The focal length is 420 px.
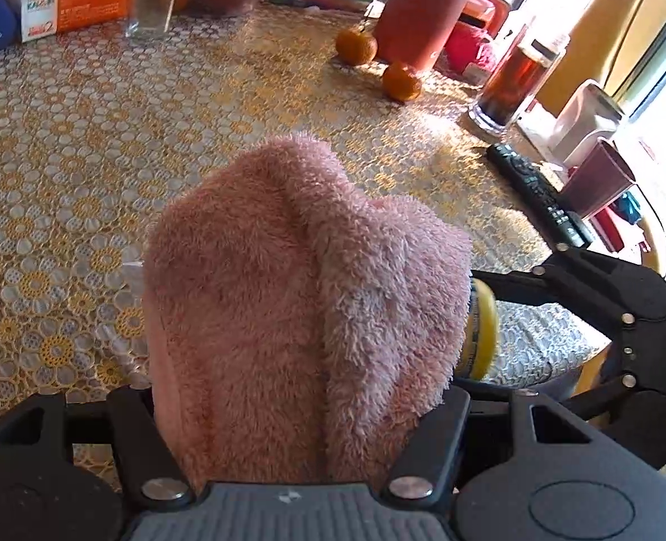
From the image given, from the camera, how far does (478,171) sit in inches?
17.72

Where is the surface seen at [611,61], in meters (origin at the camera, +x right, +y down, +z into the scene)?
(0.733, -0.523, 0.805)

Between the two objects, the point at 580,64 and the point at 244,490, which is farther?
the point at 580,64

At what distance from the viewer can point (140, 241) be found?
0.802 feet

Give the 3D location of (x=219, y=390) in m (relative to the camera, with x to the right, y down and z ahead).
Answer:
(-0.026, 0.027, 0.091)

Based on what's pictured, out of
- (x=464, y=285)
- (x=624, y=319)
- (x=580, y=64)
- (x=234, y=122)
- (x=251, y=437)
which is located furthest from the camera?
(x=580, y=64)

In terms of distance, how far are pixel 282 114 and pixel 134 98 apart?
0.448ft

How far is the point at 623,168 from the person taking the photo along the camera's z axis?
17.79 inches

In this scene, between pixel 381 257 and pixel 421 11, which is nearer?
pixel 381 257

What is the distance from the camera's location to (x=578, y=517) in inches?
1.93

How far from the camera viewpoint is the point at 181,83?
0.346 metres

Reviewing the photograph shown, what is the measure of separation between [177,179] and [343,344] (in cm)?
23.7

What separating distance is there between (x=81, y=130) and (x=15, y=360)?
191 mm

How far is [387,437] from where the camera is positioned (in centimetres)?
8.8

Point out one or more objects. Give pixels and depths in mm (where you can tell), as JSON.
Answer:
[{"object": "lace-patterned yellow tabletop", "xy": [12, 204]}, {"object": "fluffy pink towel", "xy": [304, 295], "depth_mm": 97}]

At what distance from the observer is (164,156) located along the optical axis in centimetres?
29.0

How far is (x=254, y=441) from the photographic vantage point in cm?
8.7
